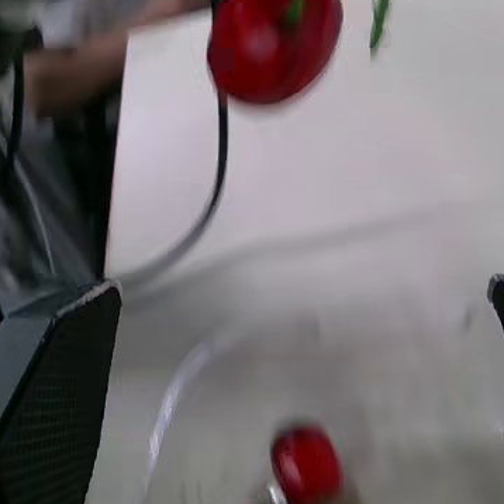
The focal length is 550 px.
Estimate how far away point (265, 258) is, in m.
0.324
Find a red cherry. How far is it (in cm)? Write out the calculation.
Location: (265, 59)
Edges: (217, 13), (333, 51)
Size in pixels = √((333 − 217)² + (51 − 13)²) = 122 px
True size ≈ 2.6 cm
Depth = focal length × true size / size in pixels = 550 × 2.6 / 122 = 11.7 cm
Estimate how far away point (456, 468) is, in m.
0.220
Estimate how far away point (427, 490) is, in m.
0.218
